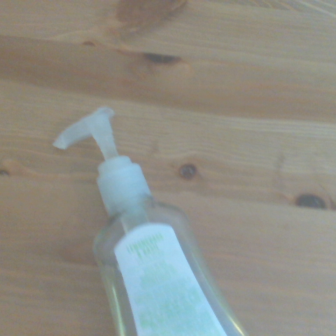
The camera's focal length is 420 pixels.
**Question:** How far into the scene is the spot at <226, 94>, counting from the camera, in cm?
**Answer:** 27.1 centimeters.

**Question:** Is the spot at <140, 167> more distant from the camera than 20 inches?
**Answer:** No.

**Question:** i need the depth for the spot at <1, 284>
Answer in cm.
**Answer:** 23.1 centimeters.

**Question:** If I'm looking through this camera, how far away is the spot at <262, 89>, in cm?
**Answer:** 27.2 centimeters.

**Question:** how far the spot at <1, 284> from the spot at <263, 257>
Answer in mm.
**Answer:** 144 millimeters.

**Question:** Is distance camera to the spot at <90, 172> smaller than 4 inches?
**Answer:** No.

